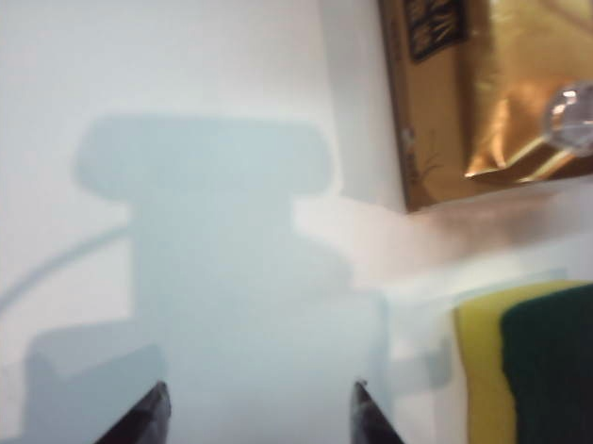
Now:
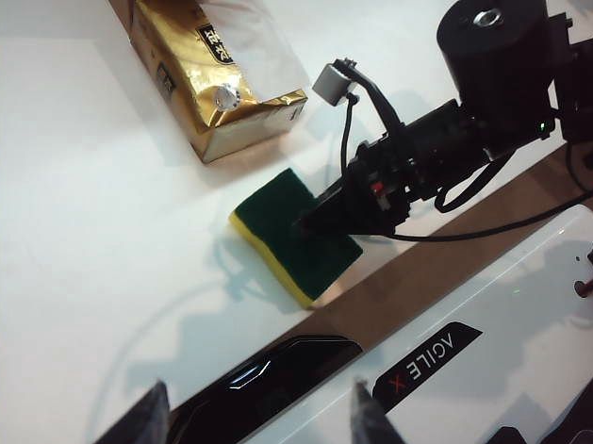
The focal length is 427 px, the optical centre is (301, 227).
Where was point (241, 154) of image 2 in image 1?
[474, 211]
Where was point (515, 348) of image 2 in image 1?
out of view
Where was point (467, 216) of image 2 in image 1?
out of view
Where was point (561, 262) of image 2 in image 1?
out of view
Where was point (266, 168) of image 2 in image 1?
[503, 252]
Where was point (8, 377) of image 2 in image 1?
out of view
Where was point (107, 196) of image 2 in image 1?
[211, 232]
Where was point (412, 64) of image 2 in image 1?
out of view
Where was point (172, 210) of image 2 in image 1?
[328, 299]
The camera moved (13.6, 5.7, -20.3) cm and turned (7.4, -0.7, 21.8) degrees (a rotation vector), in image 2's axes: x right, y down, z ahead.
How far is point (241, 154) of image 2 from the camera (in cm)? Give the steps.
In image 1: (474, 211)
Lens distortion: small
Corrected for the turn = (474, 211) rotated by (-7.4, 0.7, -21.8) degrees = (471, 201)
Parallax in x = 471 − 241 = 230 px
Pixels from centre = 471 − 301 = 170 px
Depth = (focal length × move right − pixels from centre × move ahead) / parallax = (427 × 13.6 − 170 × (-20.3)) / 230 = (5807.2 − (-3451)) / 230 = 9258.2 / 230 = 40.3 cm
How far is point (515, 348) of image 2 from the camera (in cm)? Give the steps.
In image 1: out of view, so can't triangulate
Depth ≈ 43.8 cm
